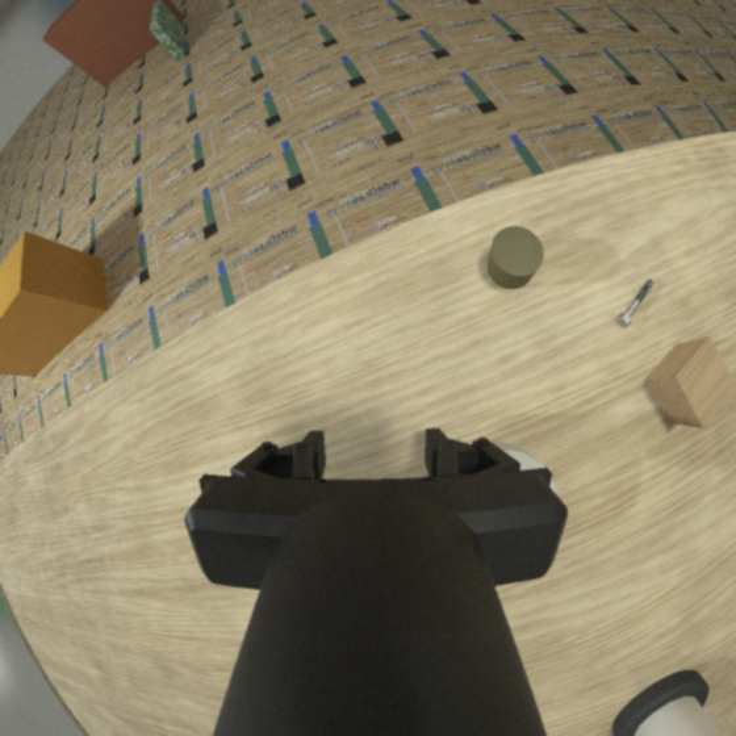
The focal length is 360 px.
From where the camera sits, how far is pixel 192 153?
124.7 cm

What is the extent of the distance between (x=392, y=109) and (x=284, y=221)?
0.57 metres

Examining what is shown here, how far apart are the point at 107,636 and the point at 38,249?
1.44 metres

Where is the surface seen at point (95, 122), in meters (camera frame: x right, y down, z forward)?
(-1.833, -1.648, 1.529)

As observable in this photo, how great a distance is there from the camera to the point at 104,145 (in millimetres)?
1450

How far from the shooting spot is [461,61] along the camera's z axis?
1011mm

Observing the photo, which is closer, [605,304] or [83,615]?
[605,304]

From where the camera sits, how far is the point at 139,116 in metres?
1.39

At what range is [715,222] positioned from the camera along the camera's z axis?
0.15 m

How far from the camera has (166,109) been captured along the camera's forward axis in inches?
52.64

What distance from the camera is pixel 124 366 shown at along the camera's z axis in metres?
1.24

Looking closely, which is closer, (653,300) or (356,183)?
(653,300)

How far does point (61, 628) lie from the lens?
0.28 meters

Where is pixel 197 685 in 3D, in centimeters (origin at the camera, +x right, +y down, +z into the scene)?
(-16.3, 30.3, 22.2)

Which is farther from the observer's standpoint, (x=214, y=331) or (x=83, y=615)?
(x=83, y=615)

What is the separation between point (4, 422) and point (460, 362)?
2.90 metres

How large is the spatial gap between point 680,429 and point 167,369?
1.139 feet
